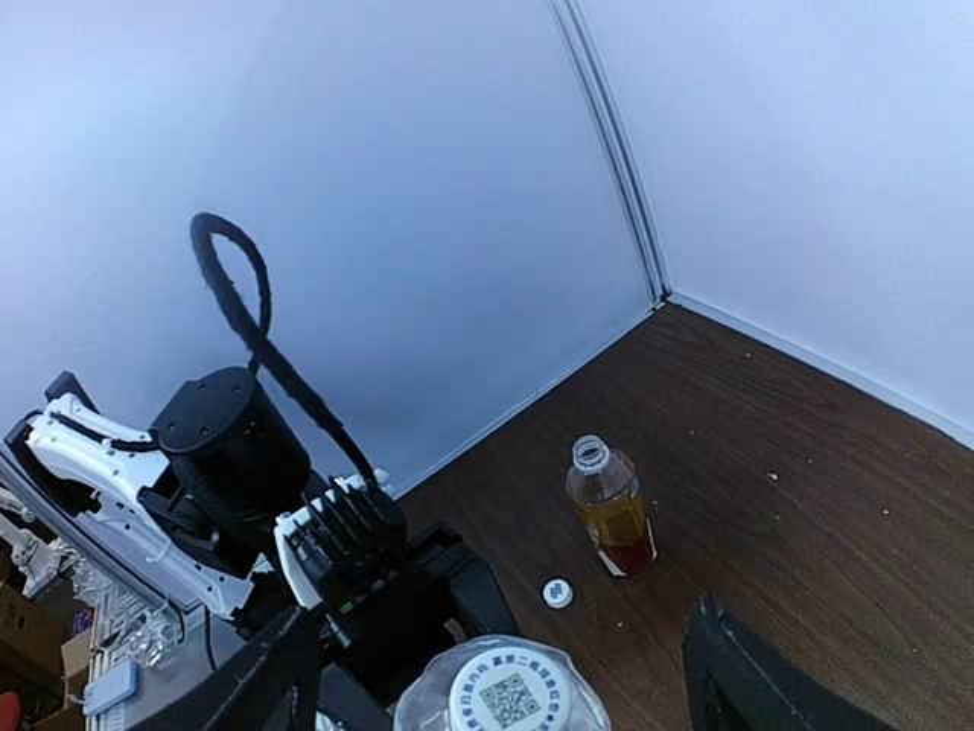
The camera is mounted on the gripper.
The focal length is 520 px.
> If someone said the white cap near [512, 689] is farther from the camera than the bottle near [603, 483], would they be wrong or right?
wrong
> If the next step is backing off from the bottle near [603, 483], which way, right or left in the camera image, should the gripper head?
left
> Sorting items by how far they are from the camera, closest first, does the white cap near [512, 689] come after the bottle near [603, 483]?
no
